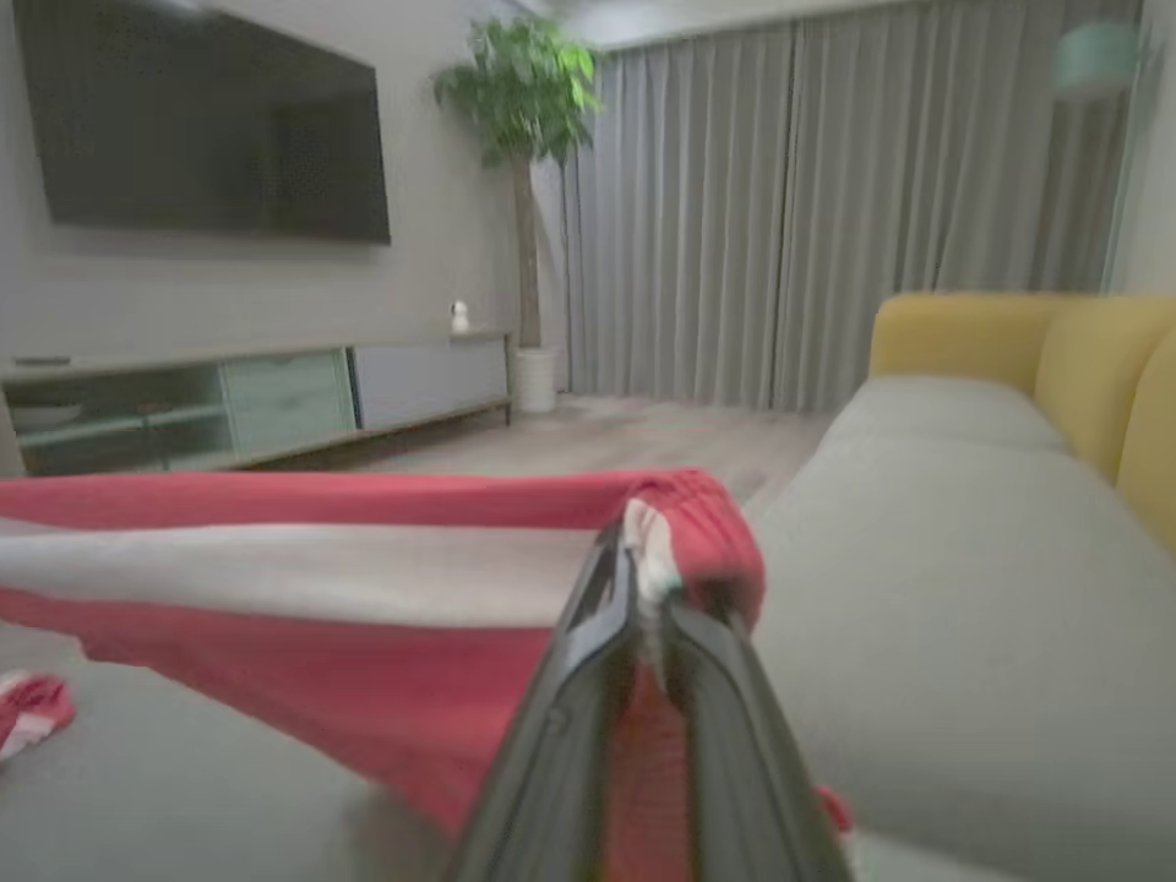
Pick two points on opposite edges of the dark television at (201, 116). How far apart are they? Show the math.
Real span ≈ 117.7 cm
Edge pixels: (31, 107), (378, 127)
Apparent span = √((378 - 31)² + (127 - 107)²) = 348 px
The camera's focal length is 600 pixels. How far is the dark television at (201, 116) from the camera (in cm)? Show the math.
Depth = focal length · real span / apparent span = 600 · 117.7 / 348 = 202.9 cm
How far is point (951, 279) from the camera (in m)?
3.103
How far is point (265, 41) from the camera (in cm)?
205.0
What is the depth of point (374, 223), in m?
2.558
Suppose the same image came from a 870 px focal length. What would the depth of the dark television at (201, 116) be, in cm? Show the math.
Depth = focal length · real span / apparent span = 870 · 117.7 / 348 = 294.2 cm
